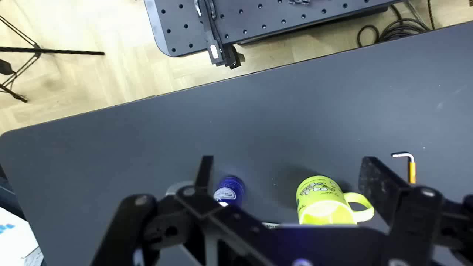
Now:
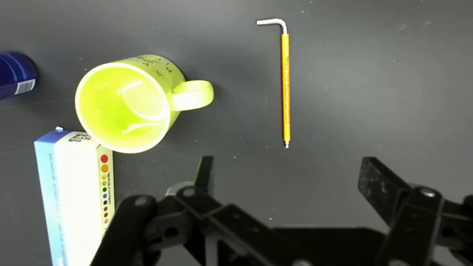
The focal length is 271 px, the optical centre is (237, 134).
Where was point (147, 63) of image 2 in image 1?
[335, 194]
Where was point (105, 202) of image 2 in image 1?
out of view
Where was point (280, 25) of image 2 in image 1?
[409, 157]
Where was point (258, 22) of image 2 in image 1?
[393, 155]
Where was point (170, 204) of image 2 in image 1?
on the gripper
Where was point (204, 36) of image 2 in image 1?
[355, 164]
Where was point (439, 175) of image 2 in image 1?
out of view
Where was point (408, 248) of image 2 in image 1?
on the gripper
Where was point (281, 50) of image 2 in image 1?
[409, 171]
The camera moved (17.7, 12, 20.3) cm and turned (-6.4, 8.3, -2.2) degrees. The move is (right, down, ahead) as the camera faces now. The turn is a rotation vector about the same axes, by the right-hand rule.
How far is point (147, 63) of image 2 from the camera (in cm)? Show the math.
Same point in image 1: (335, 194)
Lens distortion: small
Corrected for the turn = (335, 194) rotated by (6.4, -8.3, 2.2) degrees = (290, 164)
Disparity in x = 290 − 147 = 143 px
Pixels from centre = 290 − 237 = 53 px
Depth = (focal length × move right − pixels from centre × move ahead) / disparity = (271 × 17.7 − 53 × 20.3) / 143 = (4796.7 − 1075.9) / 143 = 3720.8 / 143 = 26.0 cm
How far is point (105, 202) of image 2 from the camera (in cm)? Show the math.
Same point in image 1: out of view, so can't triangulate
Depth ≈ 36.6 cm
